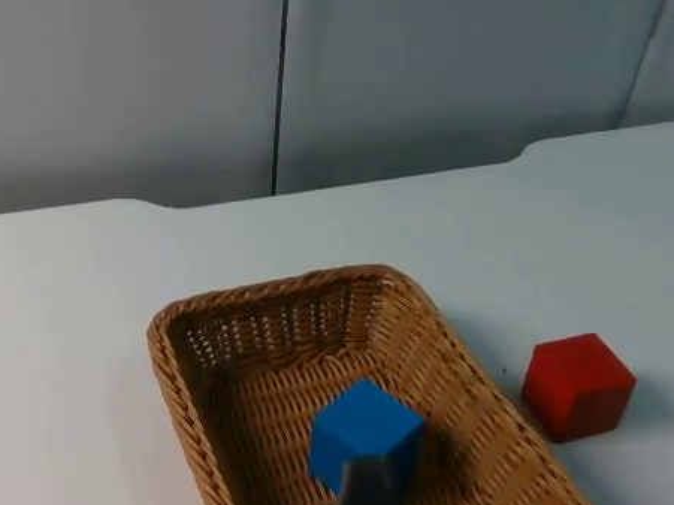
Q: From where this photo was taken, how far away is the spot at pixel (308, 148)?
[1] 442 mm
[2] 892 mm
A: 2
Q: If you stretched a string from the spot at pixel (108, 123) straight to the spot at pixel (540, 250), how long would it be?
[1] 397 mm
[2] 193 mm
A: 1
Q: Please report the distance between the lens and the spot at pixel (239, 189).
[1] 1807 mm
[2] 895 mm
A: 2
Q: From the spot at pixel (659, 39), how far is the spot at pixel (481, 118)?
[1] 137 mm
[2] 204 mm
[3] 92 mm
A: 2
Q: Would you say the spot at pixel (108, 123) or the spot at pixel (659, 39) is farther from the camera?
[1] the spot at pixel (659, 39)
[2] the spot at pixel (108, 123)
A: 1
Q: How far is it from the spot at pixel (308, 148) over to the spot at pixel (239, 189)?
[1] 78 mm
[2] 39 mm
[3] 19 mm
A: 1
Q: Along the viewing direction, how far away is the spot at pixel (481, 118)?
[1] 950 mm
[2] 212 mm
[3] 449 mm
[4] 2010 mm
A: 1
